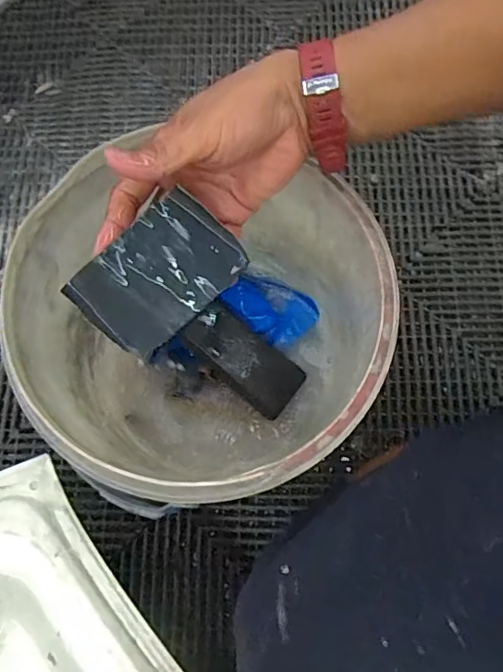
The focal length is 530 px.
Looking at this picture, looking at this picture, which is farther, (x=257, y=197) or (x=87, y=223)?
(x=87, y=223)

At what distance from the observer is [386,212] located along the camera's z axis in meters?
0.753

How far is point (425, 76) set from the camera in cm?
31.0

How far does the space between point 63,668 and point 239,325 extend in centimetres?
35.8

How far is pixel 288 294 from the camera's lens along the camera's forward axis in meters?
0.633

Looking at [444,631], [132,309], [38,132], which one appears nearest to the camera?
[444,631]

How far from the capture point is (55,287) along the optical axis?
46.4 centimetres

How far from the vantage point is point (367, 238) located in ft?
1.359

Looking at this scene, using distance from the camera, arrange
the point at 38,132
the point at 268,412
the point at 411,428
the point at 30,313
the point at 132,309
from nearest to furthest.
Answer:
1. the point at 132,309
2. the point at 30,313
3. the point at 268,412
4. the point at 411,428
5. the point at 38,132

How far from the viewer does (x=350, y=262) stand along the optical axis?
467 millimetres

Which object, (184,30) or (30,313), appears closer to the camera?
(30,313)

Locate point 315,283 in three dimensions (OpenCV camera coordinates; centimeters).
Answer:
(6.8, -5.5, 56.0)

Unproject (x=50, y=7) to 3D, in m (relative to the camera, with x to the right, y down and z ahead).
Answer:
(-0.324, -0.528, 0.854)

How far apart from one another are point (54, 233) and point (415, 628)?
386 mm

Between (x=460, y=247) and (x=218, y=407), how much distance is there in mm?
407

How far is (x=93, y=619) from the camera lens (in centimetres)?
42.7

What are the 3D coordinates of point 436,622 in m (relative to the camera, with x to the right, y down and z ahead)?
(0.105, 0.162, 0.300)

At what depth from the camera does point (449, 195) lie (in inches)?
29.84

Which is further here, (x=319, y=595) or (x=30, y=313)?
(x=30, y=313)

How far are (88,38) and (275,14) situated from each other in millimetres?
299

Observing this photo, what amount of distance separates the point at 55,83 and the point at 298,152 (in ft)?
2.108

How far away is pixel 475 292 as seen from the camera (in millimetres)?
711

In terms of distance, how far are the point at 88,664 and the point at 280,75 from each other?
17.64 inches
